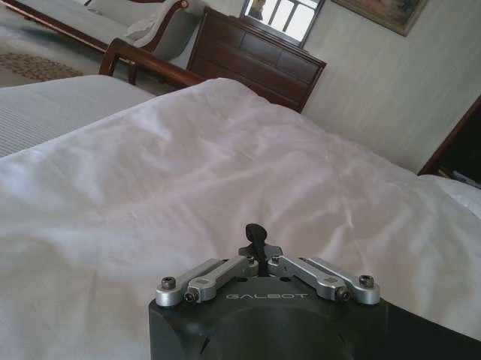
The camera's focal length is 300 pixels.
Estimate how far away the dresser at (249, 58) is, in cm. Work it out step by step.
Real size: about 113.7 cm
Edge pixels: (197, 39), (315, 83)
Apparent size = sqrt((315 - 197)^2 + (83 - 39)^2) = 126 px
Depth = focal length * real size / apparent size = 300 * 113.7 / 126 = 270.7 cm
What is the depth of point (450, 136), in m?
3.07
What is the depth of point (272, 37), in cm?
258.8
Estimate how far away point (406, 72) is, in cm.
295.5
